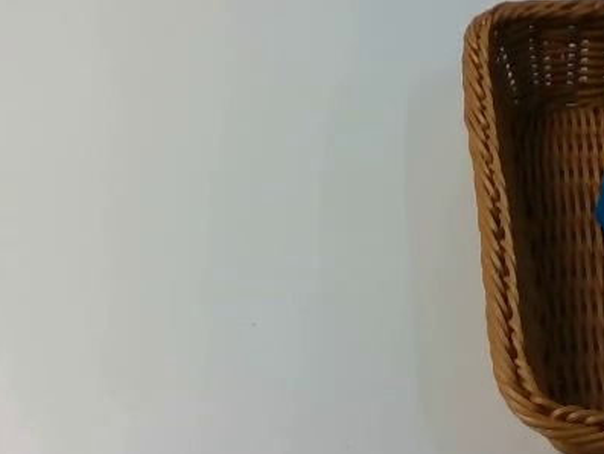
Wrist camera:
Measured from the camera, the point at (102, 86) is 0.64 m away.
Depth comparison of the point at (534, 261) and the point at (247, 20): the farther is the point at (247, 20).
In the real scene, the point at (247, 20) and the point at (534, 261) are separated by 0.30 m, point to point.
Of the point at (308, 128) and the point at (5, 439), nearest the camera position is the point at (5, 439).
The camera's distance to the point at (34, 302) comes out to 0.52 m.
